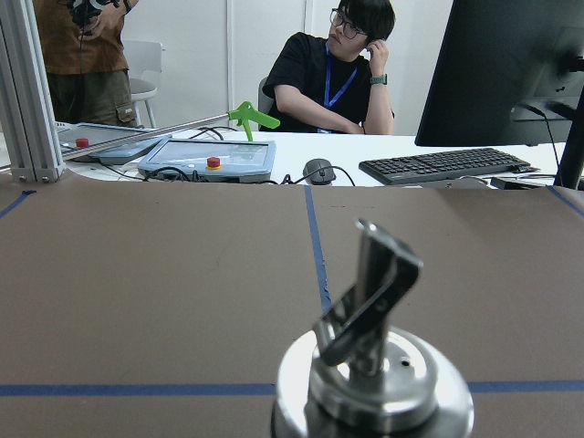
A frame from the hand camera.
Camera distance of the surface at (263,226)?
53.9 cm.
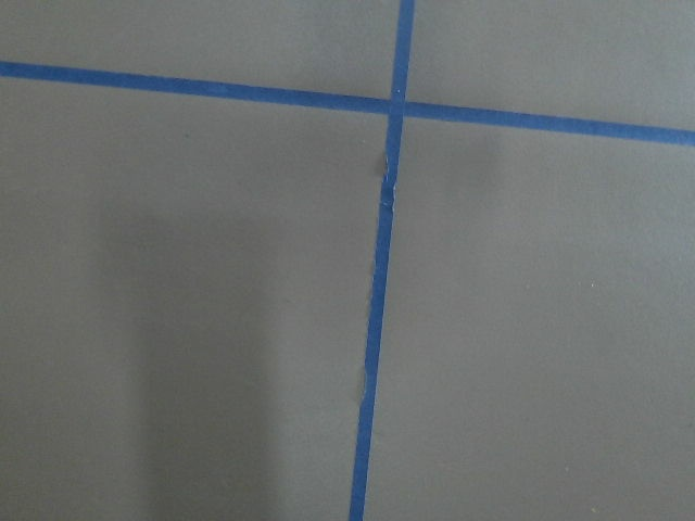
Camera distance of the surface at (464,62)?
34.2 cm.
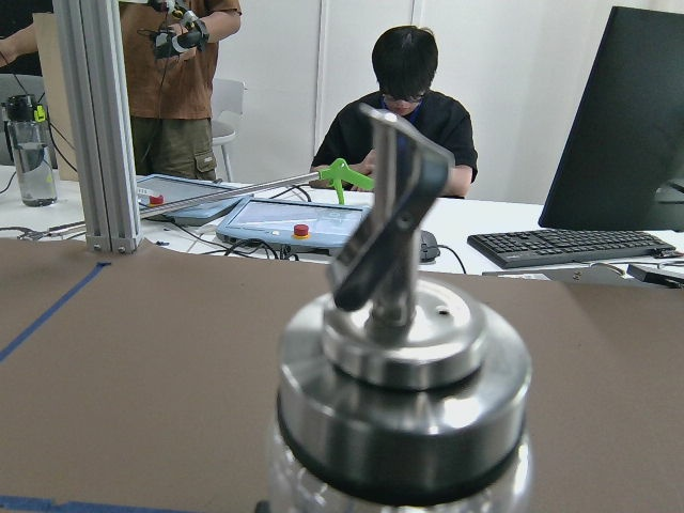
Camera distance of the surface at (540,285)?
66.1 cm.
